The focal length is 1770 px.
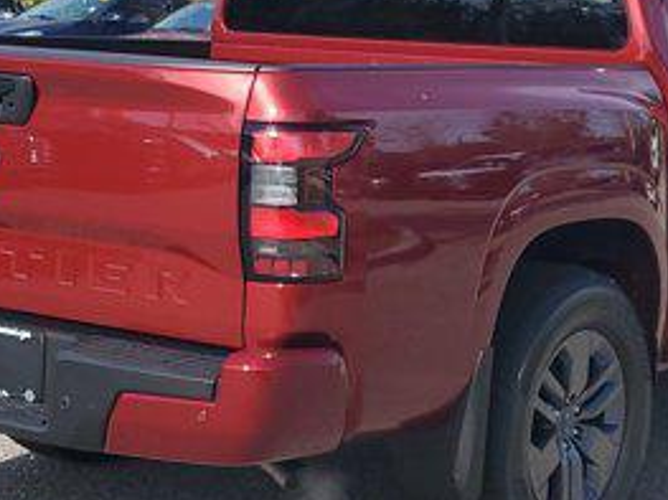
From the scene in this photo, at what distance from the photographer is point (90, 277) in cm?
434

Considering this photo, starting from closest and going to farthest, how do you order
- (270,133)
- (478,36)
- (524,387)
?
(270,133) < (524,387) < (478,36)

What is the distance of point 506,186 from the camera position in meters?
4.57

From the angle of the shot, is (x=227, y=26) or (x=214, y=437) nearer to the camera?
(x=214, y=437)

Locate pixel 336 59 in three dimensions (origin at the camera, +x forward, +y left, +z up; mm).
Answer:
(5894, -8, 636)

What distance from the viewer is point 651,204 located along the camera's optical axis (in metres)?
5.17

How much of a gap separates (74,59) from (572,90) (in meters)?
1.40

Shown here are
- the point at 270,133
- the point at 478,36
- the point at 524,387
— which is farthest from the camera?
the point at 478,36

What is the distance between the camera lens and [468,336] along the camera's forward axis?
4507 millimetres

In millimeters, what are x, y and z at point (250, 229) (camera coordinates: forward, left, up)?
(4061, 191, 47)

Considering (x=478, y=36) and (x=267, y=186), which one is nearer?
(x=267, y=186)

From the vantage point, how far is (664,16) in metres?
5.44

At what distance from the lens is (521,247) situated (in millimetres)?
4656

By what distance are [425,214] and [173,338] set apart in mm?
676

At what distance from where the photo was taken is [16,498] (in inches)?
223

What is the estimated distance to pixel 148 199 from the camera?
13.8ft

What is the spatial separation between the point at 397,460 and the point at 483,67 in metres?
1.06

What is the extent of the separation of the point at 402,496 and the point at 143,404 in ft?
5.81

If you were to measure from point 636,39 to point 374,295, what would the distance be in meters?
1.60

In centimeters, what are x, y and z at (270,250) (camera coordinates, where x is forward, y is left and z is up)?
(405, 14, 0)

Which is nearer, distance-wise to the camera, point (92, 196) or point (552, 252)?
point (92, 196)

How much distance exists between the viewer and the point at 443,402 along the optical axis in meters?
4.50

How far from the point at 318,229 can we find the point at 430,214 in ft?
1.23
